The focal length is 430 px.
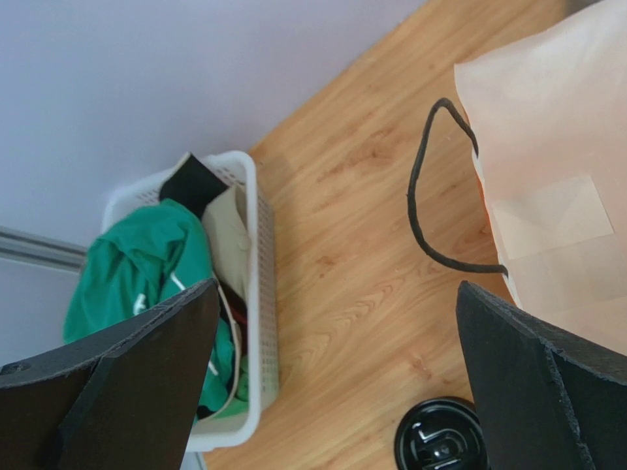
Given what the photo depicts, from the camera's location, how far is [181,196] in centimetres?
54.9

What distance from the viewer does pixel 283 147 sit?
65.4 cm

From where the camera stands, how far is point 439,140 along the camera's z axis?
53.8 cm

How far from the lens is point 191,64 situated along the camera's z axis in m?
0.532

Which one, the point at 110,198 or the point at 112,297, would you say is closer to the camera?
the point at 112,297

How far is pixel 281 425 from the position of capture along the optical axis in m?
0.539

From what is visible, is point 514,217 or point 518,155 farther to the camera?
point 514,217

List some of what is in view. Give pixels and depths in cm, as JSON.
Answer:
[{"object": "lid", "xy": [440, 438], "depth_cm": 38.2}]

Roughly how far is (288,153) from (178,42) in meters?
0.213

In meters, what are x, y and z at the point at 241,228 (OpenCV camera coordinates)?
(-0.081, -0.007, 0.491)

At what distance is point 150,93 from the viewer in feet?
1.770

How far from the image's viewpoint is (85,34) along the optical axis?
455 millimetres

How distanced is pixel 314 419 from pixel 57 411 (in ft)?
1.638

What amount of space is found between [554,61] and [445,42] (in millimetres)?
336

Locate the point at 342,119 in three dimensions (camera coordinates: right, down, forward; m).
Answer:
(0.043, -0.167, 0.617)

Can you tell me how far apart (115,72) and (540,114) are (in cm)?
45.2

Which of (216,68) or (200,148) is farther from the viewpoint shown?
(200,148)

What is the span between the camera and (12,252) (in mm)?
609
